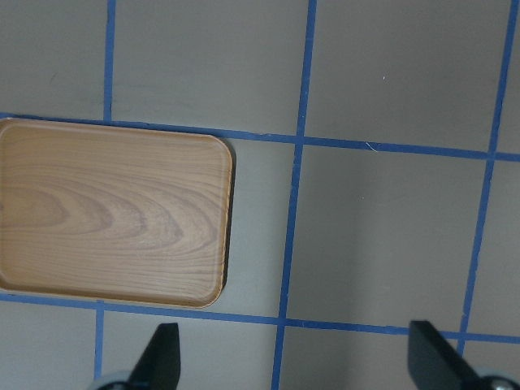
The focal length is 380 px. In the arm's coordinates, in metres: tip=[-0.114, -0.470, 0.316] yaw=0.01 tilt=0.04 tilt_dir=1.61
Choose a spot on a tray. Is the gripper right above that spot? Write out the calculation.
Tray: pixel (114, 212)
Where the gripper would land: (274, 223)
Error right in the image: about -0.207 m
Error up in the image: about 0.018 m
Image right, in the arm's axes = (cos(yaw), sin(yaw)) = (cos(0.01), sin(0.01)) = (1.000, 0.010)
Image up, in the arm's axes = (-sin(yaw), cos(yaw)) = (-0.010, 1.000)
Move = error right * image right + error up * image up = -0.207 * (1.000, 0.010) + 0.018 * (-0.010, 1.000) = (-0.207, 0.016) m
New position = tip + move = (-0.114, -0.470) + (-0.207, 0.016) = (-0.321, -0.454) m
Length of the move = sqrt((-0.207)^2 + 0.016^2) = 0.208 m
Lined up (within 0.02 m)? 0.208 >= 0.02, so no
